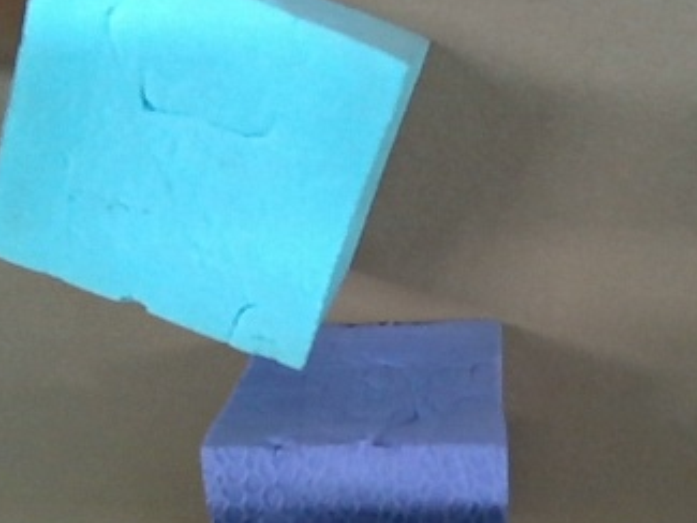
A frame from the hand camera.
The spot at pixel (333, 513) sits 15.6 centimetres from the camera.
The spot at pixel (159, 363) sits 22.1 centimetres from the camera.
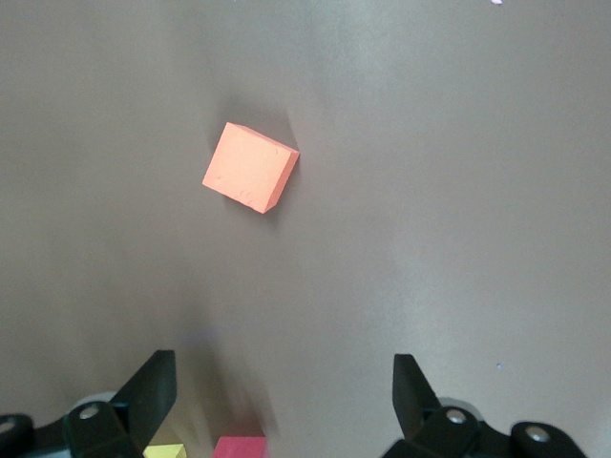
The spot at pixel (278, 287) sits 41.0 centimetres from the camera.
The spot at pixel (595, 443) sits 41.1 centimetres from the camera.
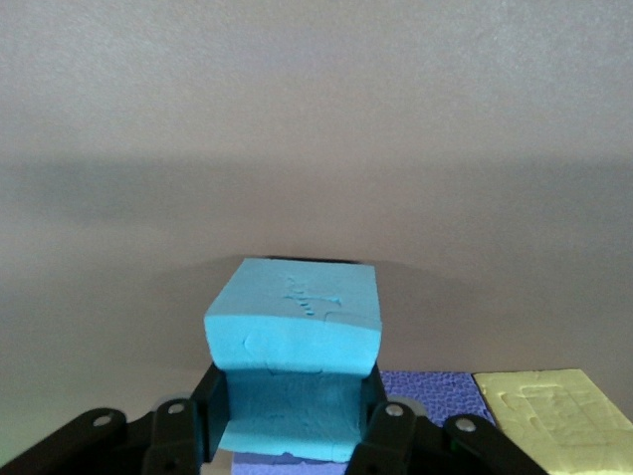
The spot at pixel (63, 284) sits 21.0 centimetres from the camera.
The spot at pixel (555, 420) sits 17.8 centimetres from the camera.
